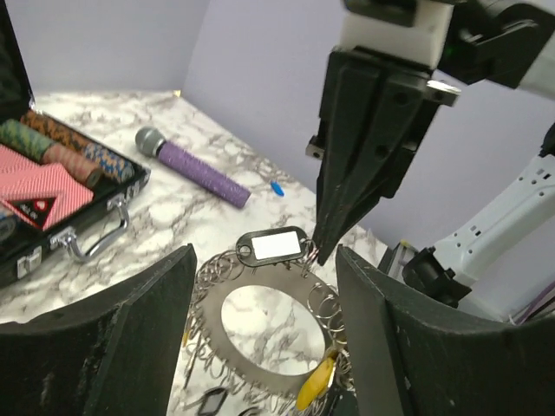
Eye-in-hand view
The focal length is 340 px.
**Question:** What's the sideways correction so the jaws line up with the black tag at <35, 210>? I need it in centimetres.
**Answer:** About 28.7 centimetres to the left, I think.

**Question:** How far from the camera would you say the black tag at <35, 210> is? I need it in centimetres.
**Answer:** It's about 40.4 centimetres away.

